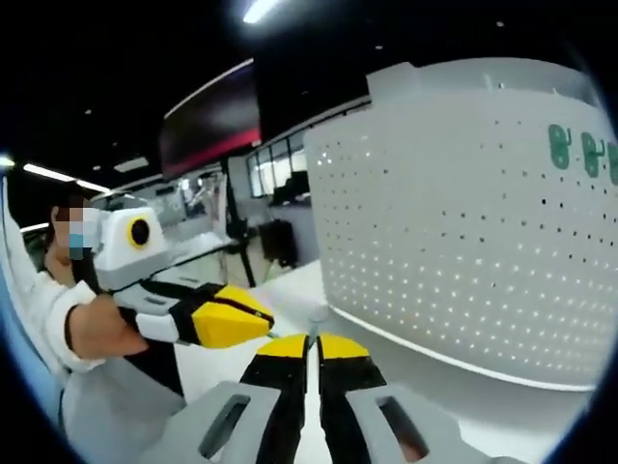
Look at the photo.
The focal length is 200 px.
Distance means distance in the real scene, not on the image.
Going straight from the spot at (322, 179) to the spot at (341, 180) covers 0.05 m.
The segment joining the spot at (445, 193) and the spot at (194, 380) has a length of 0.47 m.
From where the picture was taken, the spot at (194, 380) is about 0.25 m away.
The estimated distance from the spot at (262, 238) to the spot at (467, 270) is 2.75 m.
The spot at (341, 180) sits 0.31 m from the camera.
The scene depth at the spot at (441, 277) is 0.22 m.
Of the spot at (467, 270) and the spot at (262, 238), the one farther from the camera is the spot at (262, 238).
